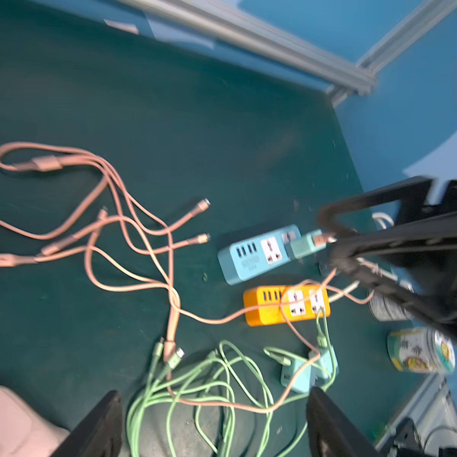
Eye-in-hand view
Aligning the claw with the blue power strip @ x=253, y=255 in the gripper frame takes 5.6 centimetres to the right and 8.6 centimetres down.
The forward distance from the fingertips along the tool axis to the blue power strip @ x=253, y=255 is 25.8 centimetres.
